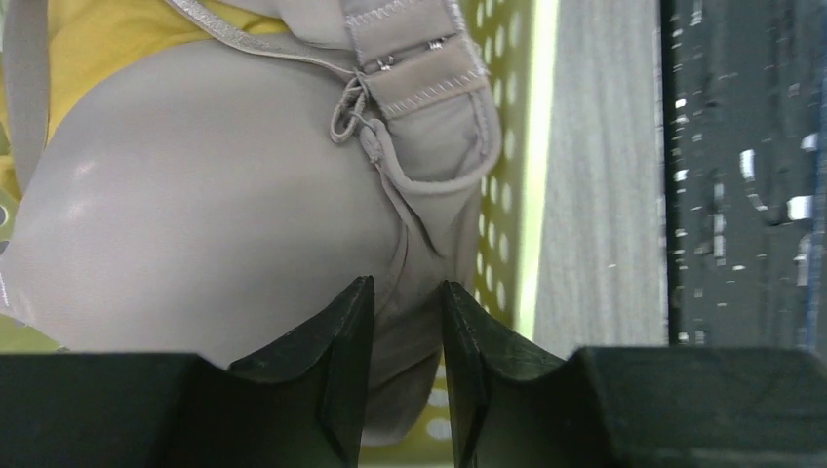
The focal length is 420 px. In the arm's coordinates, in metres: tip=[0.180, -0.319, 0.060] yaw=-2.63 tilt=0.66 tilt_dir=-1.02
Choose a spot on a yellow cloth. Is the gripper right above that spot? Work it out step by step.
Yellow cloth: at (107, 33)
Spot straight below the gripper: (406, 287)
Gap right in the image ≈ -0.099 m
Gap up in the image ≈ 0.085 m
Image right, in the arm's axes = (cos(yaw), sin(yaw)) = (cos(-2.63), sin(-2.63)) = (-0.872, -0.490)
Image up, in the arm's axes = (-sin(yaw), cos(yaw)) = (0.490, -0.872)
Move = gap right * image right + gap up * image up = -0.099 * (-0.872, -0.490) + 0.085 * (0.490, -0.872) = (0.128, -0.026) m
Goal = tip + move = (0.180, -0.319) + (0.128, -0.026) = (0.308, -0.345) m
Distance to move = sqrt(0.128^2 + (-0.026)^2) = 0.131 m
Lined up (within 0.02 m)? 0.131 >= 0.02, so no
